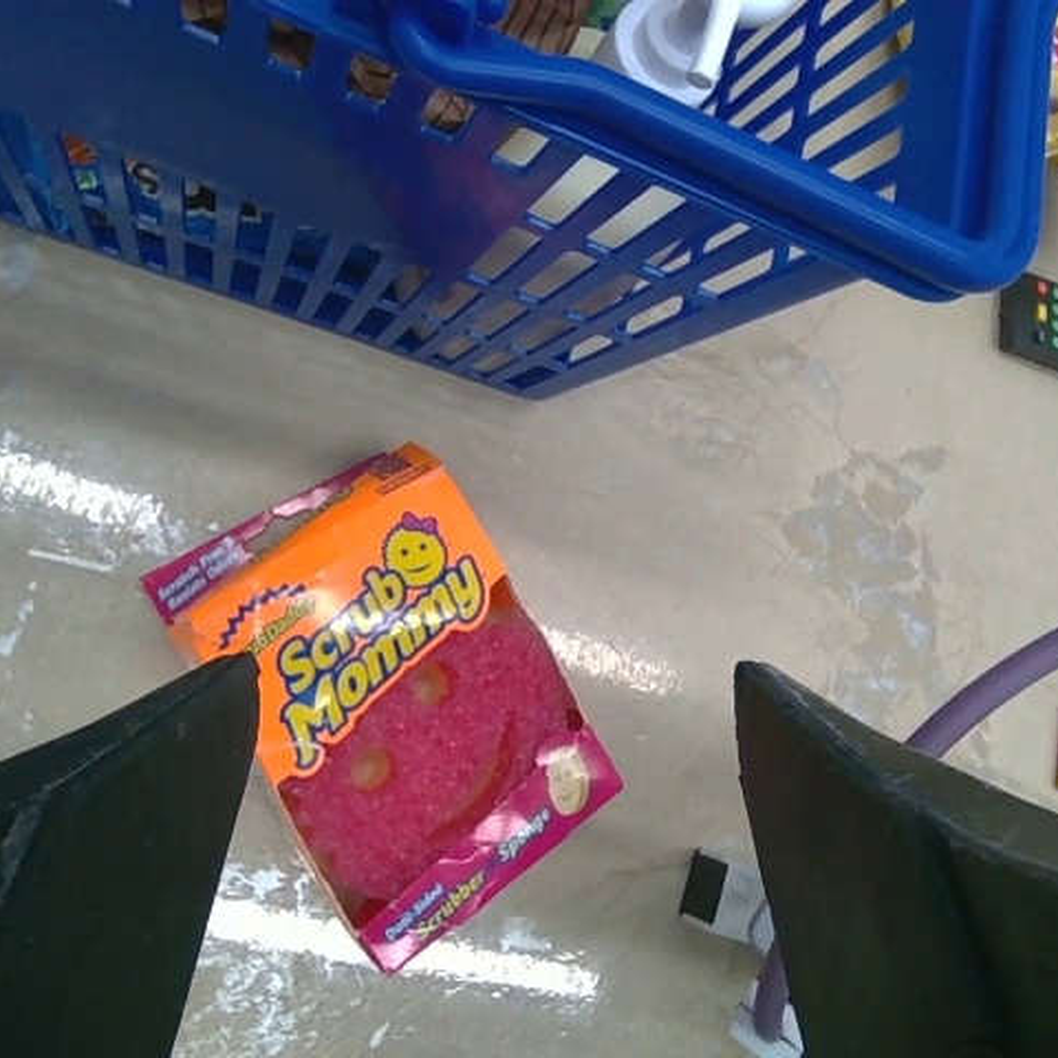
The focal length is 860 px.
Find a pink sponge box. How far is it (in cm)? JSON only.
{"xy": [430, 754], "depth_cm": 28.5}
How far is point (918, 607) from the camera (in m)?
0.425
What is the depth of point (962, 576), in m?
0.439
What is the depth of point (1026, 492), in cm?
46.6
